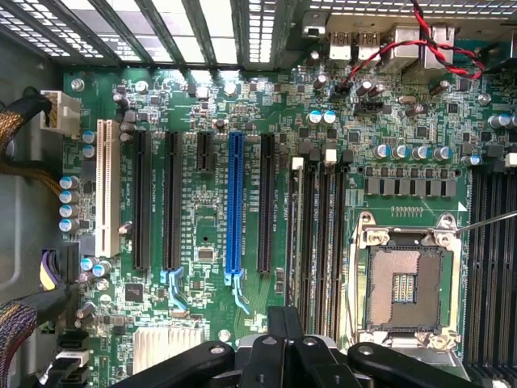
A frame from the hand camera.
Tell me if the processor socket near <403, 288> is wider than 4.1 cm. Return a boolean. true
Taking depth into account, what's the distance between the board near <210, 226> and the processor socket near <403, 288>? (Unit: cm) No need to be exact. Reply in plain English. distance from the board near <210, 226> to the processor socket near <403, 288> is roughly 14 cm
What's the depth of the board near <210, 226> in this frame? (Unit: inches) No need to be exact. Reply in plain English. The board near <210, 226> is at a depth of 8 in.
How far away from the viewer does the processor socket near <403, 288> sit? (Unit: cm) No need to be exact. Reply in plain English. The camera is separated from the processor socket near <403, 288> by 22 cm.
